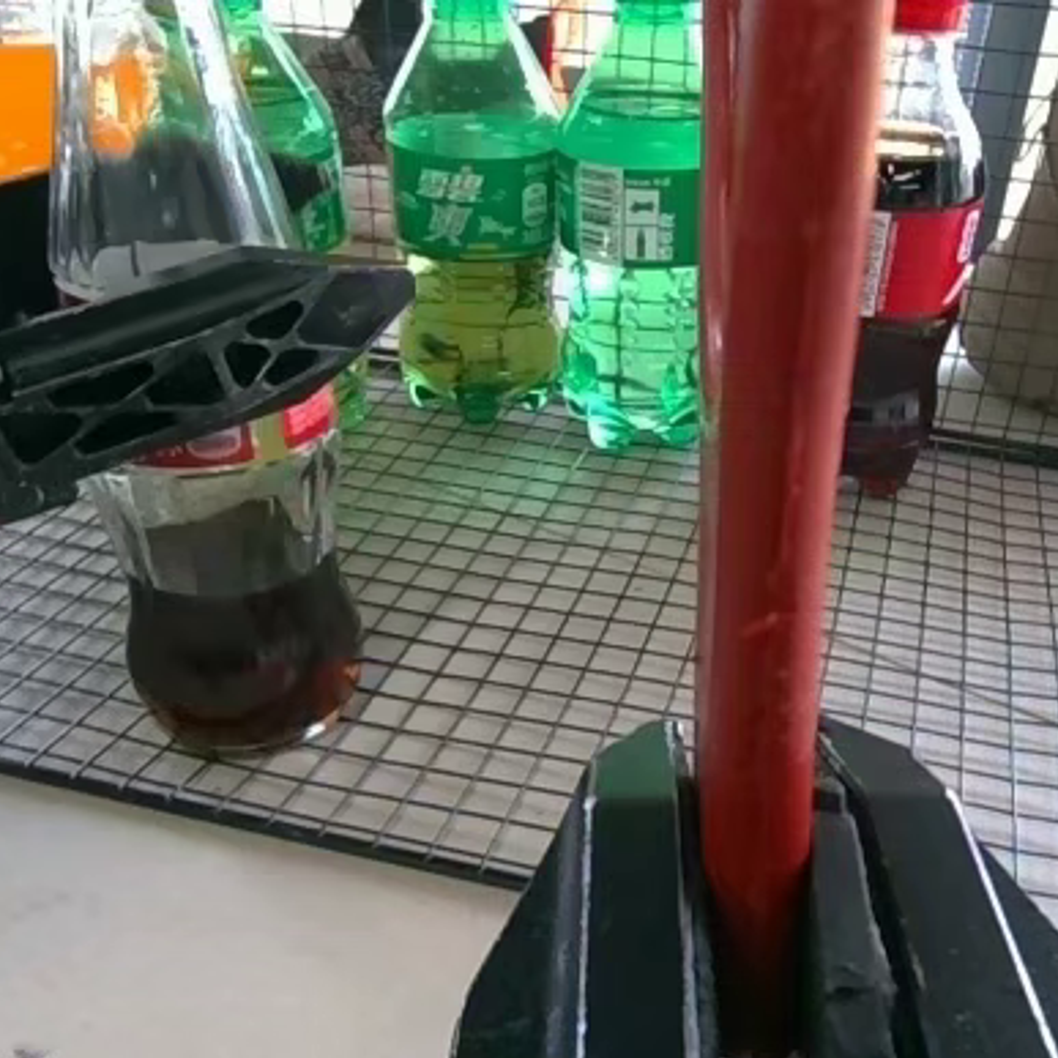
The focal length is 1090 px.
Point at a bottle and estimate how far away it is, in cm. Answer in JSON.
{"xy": [474, 116], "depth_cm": 33.7}
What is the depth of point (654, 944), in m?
0.066
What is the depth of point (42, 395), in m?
0.168
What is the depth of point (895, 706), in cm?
28.0
